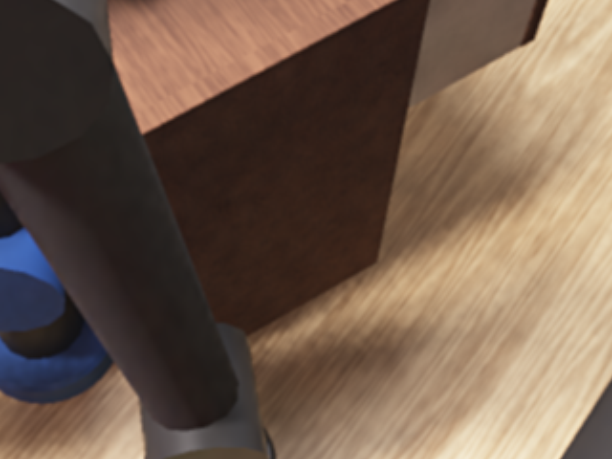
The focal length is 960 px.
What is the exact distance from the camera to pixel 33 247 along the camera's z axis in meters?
0.632

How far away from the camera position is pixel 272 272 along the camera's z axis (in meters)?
0.765

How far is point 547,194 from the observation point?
0.918 metres

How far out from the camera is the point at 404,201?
91.0cm

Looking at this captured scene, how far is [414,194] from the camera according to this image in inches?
36.01

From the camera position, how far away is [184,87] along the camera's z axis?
1.799 ft
